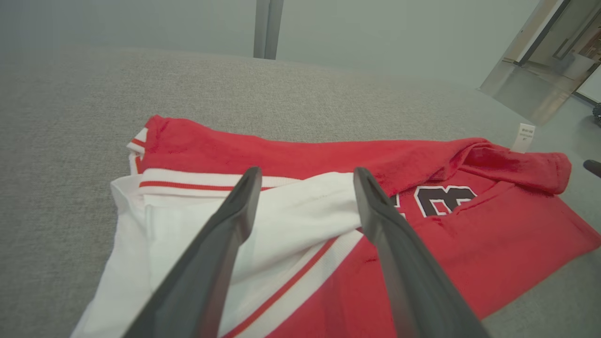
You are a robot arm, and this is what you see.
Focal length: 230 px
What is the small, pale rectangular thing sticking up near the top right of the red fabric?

It looks like a small white tag.

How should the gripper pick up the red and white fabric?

Pinch a single edge or corner gently and lift slowly so it doesn't bunch up or snag.

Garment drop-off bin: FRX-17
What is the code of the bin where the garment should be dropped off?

FRX-17

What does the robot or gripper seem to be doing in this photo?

It seems to be handling a piece of clothing on a flat surface, perhaps to fold it or spread it out.

I want to know how far the white panel at (301, 211) is from the camera. (Unit: centimetres)

14.2

